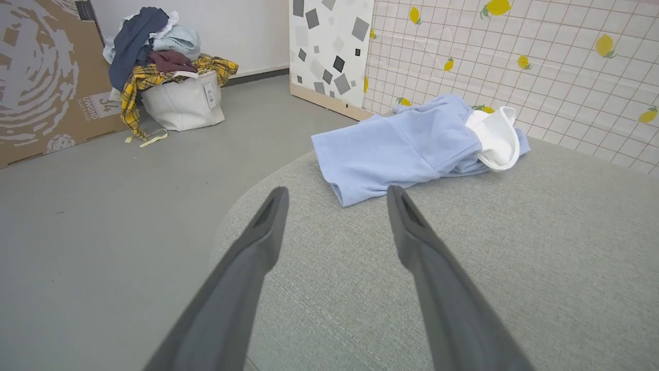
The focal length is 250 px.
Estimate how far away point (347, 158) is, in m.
0.323
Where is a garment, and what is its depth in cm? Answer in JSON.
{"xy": [170, 61], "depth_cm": 102.6}
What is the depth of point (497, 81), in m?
0.867
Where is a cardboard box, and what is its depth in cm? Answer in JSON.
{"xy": [58, 112], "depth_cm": 102.9}
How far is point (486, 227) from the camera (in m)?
0.255
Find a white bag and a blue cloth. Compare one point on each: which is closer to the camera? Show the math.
White bag: at (181, 103), depth ~ 112.6 cm
Blue cloth: at (408, 148), depth ~ 30.9 cm
Comparison: 30.9 < 112.6
Closer to the camera: blue cloth
